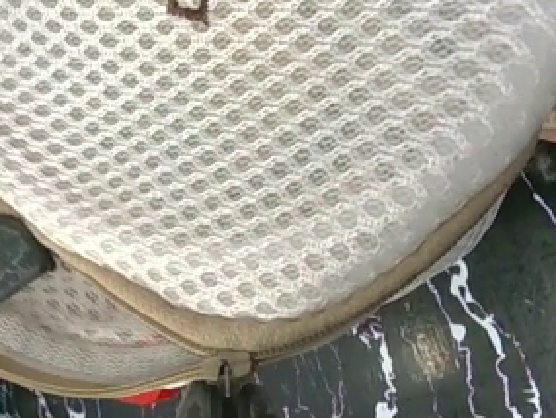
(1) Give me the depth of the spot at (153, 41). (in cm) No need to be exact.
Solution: It's about 13 centimetres away.
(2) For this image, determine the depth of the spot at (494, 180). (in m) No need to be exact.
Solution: Approximately 0.13 metres.
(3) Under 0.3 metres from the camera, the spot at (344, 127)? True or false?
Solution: true
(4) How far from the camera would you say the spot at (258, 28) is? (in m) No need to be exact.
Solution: I'd estimate 0.12 metres.
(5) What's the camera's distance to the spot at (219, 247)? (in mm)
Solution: Maybe 131 millimetres.
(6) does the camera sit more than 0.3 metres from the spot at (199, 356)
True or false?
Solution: false
